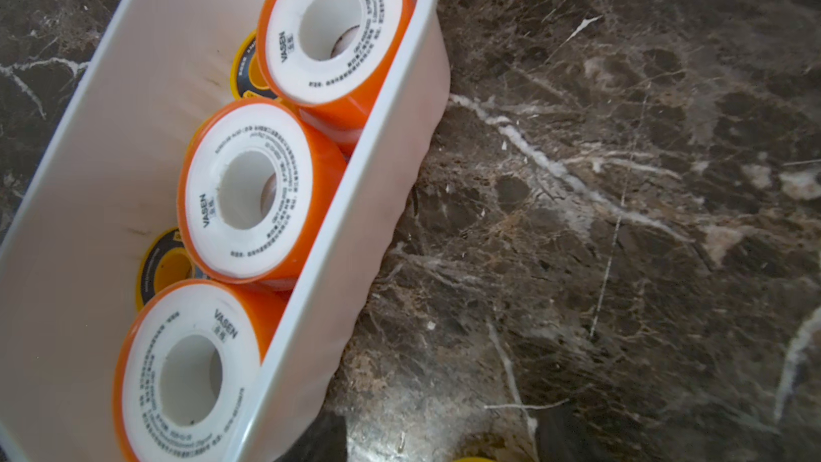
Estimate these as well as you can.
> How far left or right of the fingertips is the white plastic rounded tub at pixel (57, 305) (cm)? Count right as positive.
-19.5
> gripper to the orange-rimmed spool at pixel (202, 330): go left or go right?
left
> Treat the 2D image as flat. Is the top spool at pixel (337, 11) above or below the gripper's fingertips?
Above
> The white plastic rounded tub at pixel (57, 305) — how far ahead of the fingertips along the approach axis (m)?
0.073
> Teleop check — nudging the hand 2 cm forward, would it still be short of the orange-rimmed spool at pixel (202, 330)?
Yep
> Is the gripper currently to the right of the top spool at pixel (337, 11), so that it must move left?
Yep
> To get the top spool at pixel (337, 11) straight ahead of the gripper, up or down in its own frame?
up
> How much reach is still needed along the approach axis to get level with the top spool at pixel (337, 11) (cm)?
11.1
